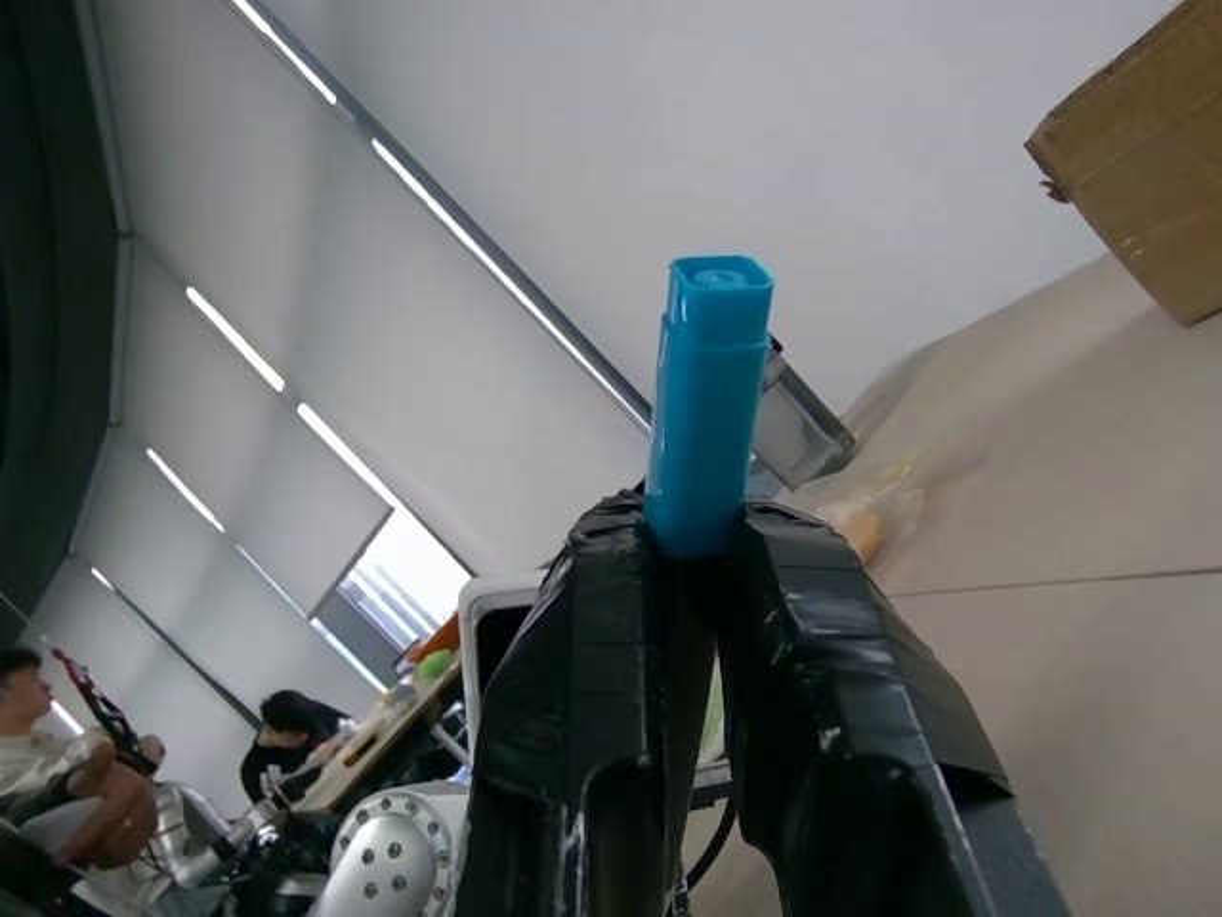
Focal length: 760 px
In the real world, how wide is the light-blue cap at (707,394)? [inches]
Around 0.4 in across.

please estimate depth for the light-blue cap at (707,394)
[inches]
Depth: 3.0 in.

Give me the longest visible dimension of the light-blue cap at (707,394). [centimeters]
3.2 cm.

